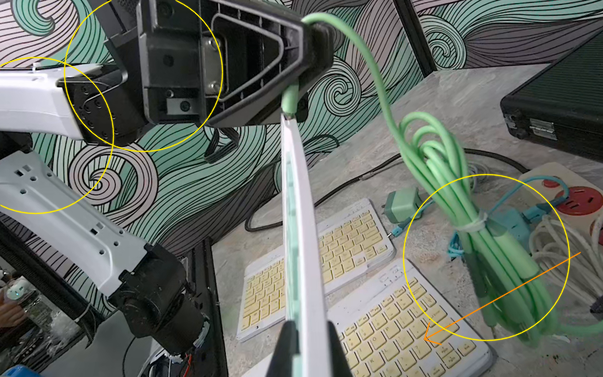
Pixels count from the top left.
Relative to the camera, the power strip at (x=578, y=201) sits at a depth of 30.2 cm.
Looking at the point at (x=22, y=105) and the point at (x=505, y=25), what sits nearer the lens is the point at (x=22, y=105).
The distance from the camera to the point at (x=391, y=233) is 44.5 cm.
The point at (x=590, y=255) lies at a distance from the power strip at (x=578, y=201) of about 10.0 cm.
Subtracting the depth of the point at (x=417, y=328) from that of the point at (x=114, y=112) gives -6.4 cm.
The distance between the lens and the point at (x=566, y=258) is 23.3 cm.
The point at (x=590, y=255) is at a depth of 22.7 cm.
